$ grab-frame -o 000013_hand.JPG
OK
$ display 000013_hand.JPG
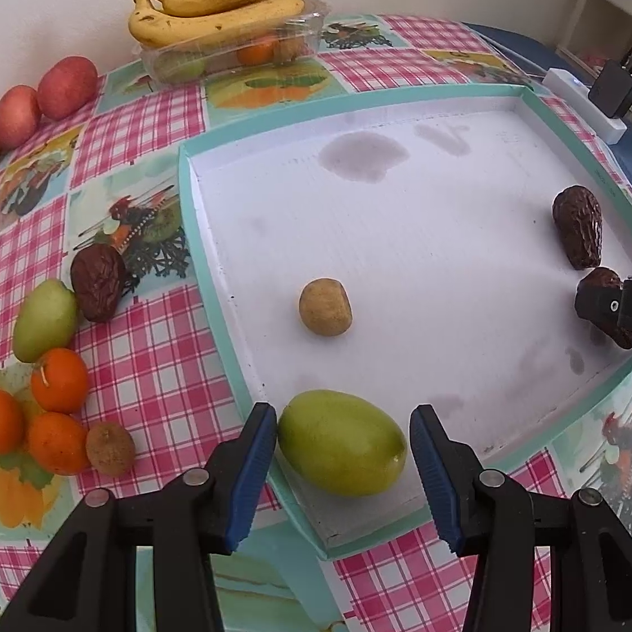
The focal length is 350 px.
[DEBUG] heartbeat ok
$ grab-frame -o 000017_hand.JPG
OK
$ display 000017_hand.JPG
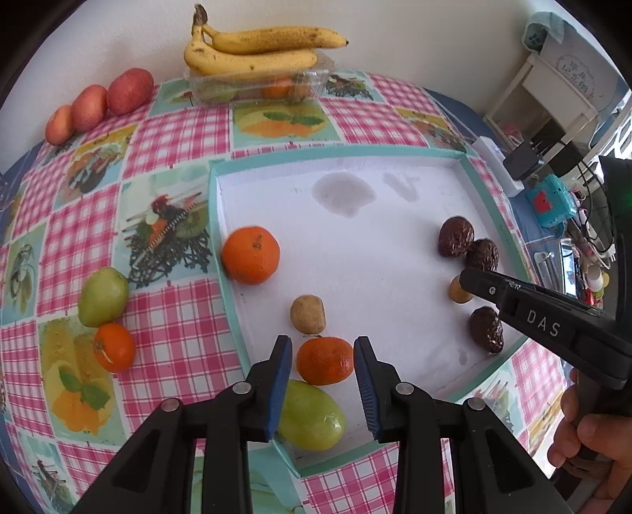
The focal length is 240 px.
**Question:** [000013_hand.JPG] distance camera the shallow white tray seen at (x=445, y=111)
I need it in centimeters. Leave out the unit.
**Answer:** 23.1

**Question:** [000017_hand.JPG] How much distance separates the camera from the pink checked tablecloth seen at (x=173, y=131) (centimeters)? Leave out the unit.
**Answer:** 20.2

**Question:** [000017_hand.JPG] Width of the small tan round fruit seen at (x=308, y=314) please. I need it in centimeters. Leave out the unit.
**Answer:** 2.3

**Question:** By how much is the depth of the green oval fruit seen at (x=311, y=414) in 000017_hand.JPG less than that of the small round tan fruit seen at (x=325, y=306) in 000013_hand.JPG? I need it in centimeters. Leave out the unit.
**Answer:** 2.9

